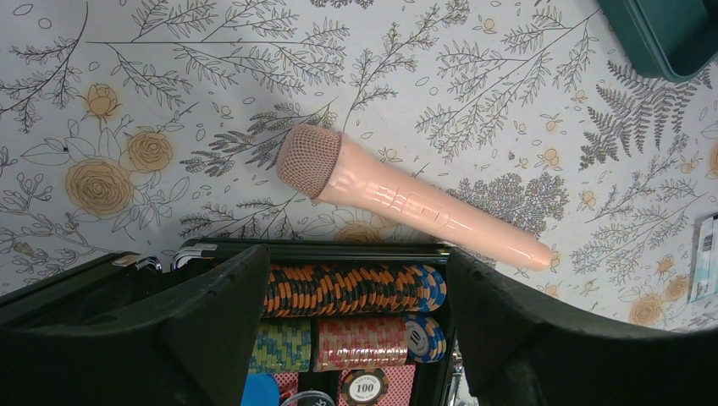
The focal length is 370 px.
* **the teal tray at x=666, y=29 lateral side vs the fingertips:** right
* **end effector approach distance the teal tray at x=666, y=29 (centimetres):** 21.7
